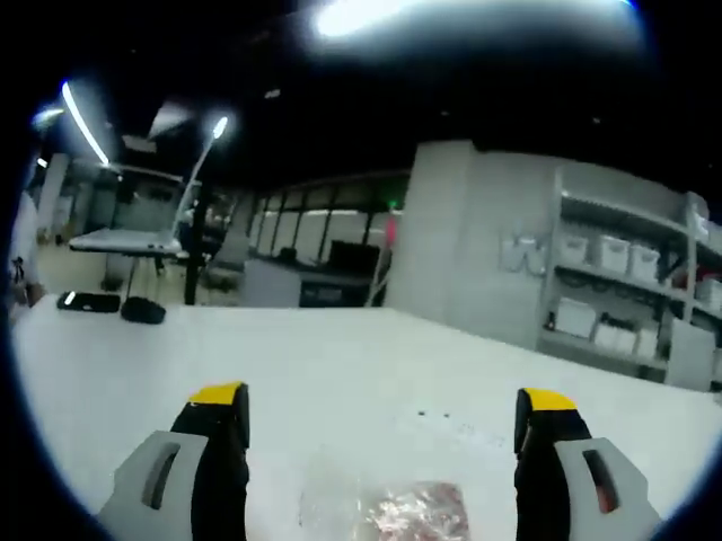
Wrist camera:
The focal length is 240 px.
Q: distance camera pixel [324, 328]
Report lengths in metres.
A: 0.552 metres.
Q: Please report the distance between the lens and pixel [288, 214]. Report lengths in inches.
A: 178.7 inches.
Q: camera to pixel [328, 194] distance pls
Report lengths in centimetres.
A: 401.0 centimetres.
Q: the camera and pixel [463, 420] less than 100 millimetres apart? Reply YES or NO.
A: NO.
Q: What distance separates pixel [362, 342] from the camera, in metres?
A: 0.511 metres.
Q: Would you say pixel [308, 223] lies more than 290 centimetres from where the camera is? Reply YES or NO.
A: YES.
